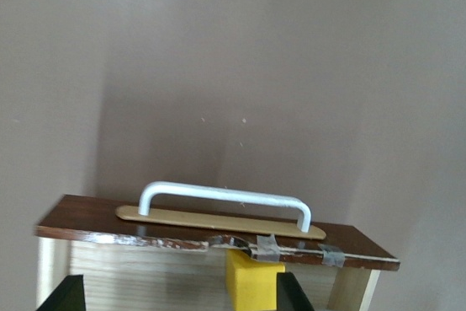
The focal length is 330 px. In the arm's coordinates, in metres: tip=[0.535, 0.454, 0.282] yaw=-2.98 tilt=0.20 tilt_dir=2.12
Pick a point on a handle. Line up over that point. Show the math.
Handle: pixel (156, 188)
Where the gripper would land: (176, 143)
Offset right in the picture ≈ -0.019 m
Offset up in the picture ≈ -0.005 m
Picture right, in the arm's axes = (cos(yaw), sin(yaw)) = (cos(-2.98), sin(-2.98)) = (-0.987, -0.161)
Picture up, in the arm's axes = (-sin(yaw), cos(yaw)) = (0.161, -0.987)
Move = offset right * picture right + offset up * picture up = -0.019 * (-0.987, -0.161) + (-0.005) * (0.161, -0.987) = (0.018, 0.008) m
Goal = tip + move = (0.535, 0.454) + (0.018, 0.008) = (0.553, 0.462) m
Length of the move = sqrt(0.018^2 + 0.008^2) = 0.01970 m
Already lined up (within 0.02 m)? 0.01970 < 0.02, so yes
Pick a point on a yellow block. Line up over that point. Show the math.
Yellow block: pixel (250, 279)
Where the gripper would land: (176, 143)
Offset right in the picture ≈ 0.063 m
Offset up in the picture ≈ -0.090 m
Picture right, in the arm's axes = (cos(yaw), sin(yaw)) = (cos(-2.98), sin(-2.98)) = (-0.987, -0.161)
Picture up, in the arm's axes = (-sin(yaw), cos(yaw)) = (0.161, -0.987)
Move = offset right * picture right + offset up * picture up = 0.063 * (-0.987, -0.161) + (-0.090) * (0.161, -0.987) = (-0.077, 0.079) m
Goal = tip + move = (0.535, 0.454) + (-0.077, 0.079) = (0.458, 0.533) m
Length of the move = sqrt((-0.077)^2 + 0.079^2) = 0.110 m
Already lined up (within 0.02 m)? 0.110 >= 0.02, so no
